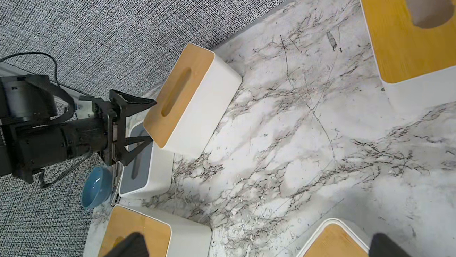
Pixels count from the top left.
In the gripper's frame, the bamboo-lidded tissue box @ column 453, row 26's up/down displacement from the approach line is six centimetres up.
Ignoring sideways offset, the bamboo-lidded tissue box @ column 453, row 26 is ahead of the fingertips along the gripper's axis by nineteen centimetres.
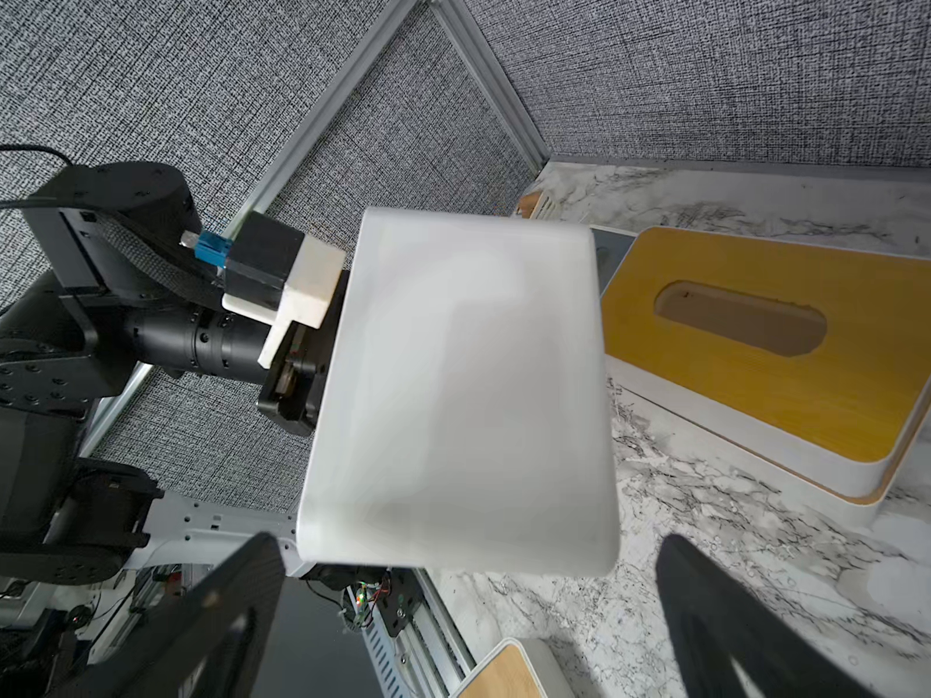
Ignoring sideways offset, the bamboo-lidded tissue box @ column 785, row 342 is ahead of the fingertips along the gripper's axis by seventeen centimetres.
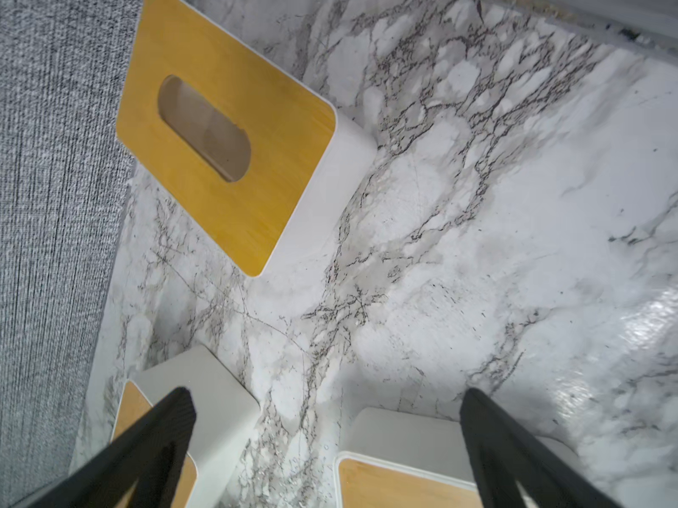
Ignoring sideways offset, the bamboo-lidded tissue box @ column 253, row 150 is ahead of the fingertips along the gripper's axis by fourteen centimetres.
